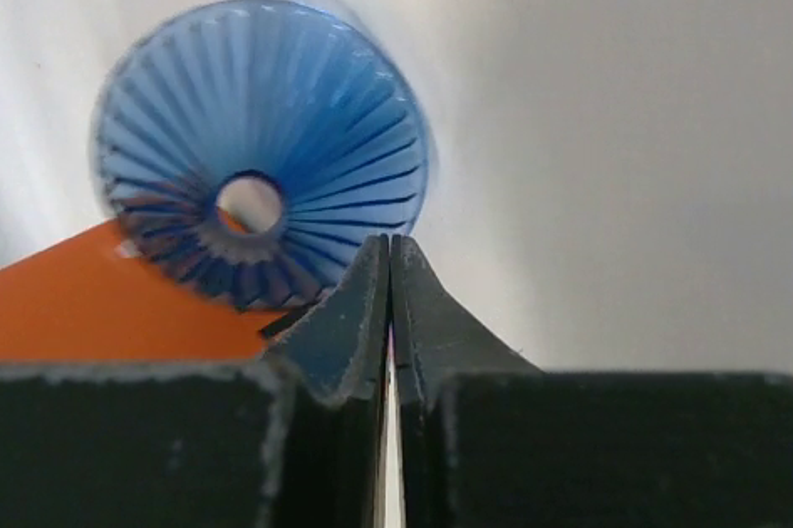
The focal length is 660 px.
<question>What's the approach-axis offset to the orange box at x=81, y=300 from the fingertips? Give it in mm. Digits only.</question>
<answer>31</answer>
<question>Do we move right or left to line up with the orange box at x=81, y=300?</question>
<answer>left</answer>
